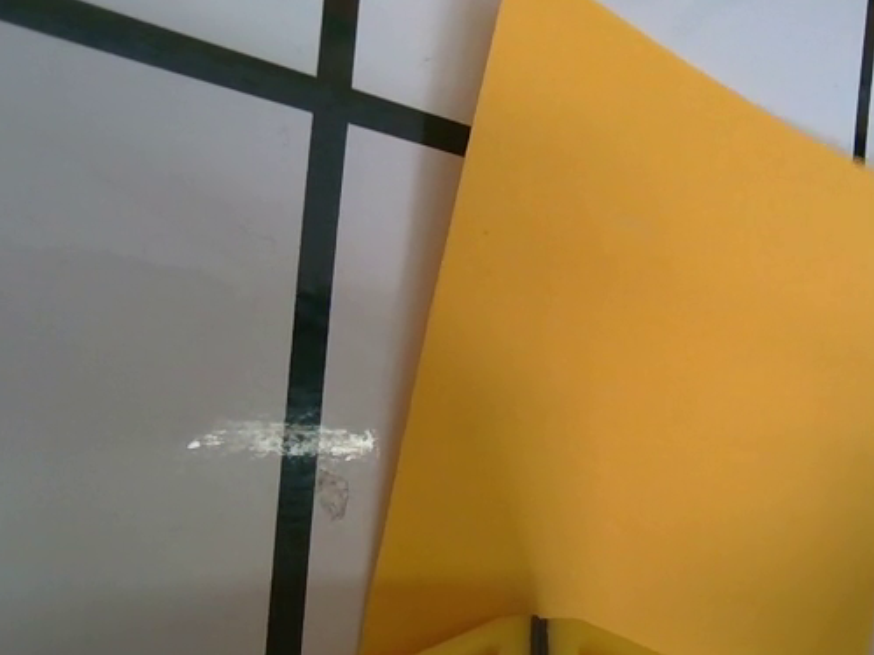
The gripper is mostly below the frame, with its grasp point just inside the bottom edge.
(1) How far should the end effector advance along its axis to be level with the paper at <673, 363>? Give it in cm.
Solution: 2.9
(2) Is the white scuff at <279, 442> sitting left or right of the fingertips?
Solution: left
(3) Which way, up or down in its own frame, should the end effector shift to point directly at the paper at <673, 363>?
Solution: up
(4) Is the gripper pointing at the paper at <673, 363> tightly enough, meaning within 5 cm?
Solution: yes
